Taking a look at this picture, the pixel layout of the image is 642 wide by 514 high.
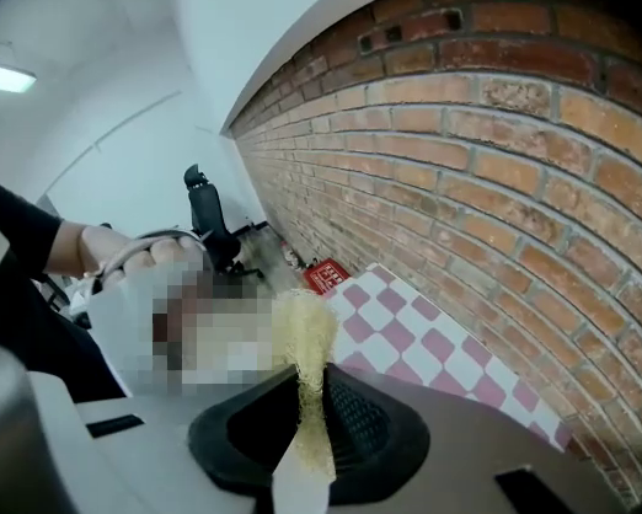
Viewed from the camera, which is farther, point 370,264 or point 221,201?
point 221,201

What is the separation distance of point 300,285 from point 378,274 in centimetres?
117.0

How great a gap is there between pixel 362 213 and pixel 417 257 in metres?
0.237

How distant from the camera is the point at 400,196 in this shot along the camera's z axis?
1.451 feet

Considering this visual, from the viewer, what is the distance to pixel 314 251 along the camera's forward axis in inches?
52.24

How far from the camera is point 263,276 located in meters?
1.912

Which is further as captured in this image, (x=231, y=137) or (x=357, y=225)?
(x=231, y=137)

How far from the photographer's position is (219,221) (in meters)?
1.408

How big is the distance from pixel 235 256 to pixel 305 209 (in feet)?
3.251

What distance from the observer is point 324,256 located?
1.186m

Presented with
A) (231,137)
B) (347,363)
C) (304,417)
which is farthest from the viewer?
(231,137)

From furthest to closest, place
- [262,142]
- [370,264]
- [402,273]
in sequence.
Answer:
[262,142] > [370,264] > [402,273]

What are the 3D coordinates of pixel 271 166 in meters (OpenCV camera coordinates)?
(-0.349, -0.653, 1.249)

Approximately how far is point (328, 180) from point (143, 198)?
2.546 metres

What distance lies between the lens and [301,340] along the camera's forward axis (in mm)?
94

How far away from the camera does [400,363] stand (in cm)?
39.1

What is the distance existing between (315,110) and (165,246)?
65.1 centimetres

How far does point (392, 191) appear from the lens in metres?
0.457

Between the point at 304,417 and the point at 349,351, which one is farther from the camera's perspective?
the point at 349,351

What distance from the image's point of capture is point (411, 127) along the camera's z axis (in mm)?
320

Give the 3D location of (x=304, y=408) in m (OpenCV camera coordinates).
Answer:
(-0.009, 0.089, 0.089)

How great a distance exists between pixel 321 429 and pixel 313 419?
0.010 metres

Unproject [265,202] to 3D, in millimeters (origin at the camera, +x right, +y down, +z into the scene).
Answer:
(-659, -659, 2129)
